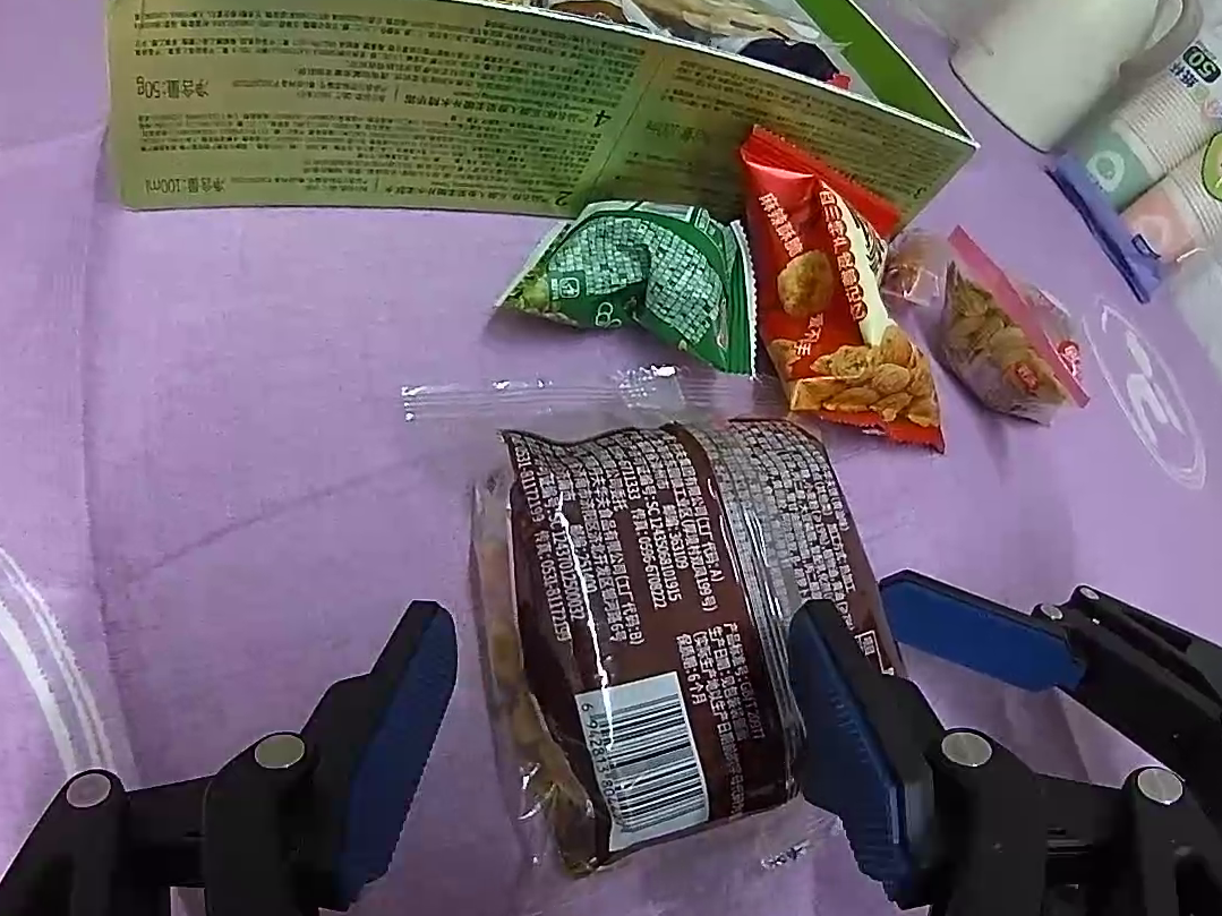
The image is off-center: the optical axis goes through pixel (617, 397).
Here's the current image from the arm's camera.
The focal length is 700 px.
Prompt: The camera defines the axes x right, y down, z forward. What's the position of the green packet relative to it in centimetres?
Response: 1.0, -3.7, 15.9

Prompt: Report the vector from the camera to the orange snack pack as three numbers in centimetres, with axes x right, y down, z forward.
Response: 5.4, -5.4, 18.2

